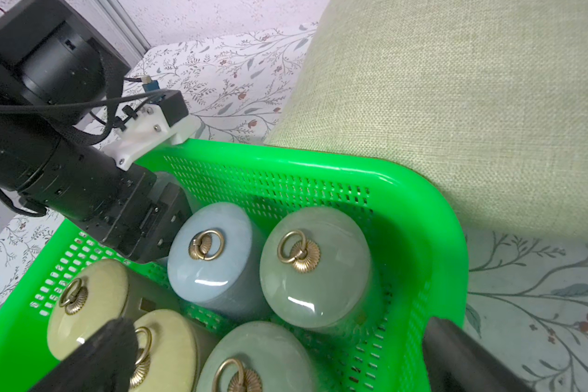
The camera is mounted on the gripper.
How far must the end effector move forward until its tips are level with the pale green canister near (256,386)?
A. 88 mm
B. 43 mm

B.

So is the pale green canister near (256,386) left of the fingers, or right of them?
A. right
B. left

B.

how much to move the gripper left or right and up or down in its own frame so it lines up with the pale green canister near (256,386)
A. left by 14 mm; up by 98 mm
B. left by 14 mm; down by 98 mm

B.

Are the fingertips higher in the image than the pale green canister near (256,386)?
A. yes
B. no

A.

